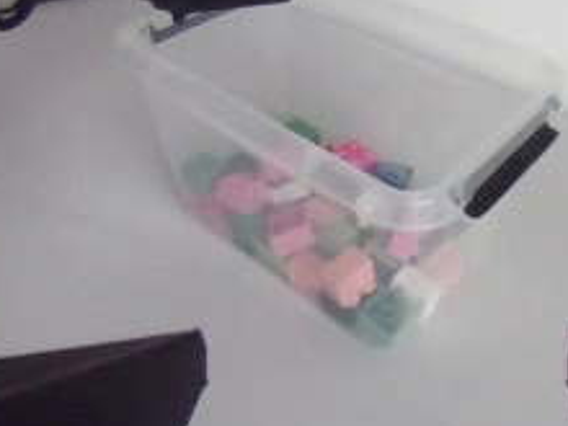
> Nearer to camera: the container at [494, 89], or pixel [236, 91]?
the container at [494, 89]
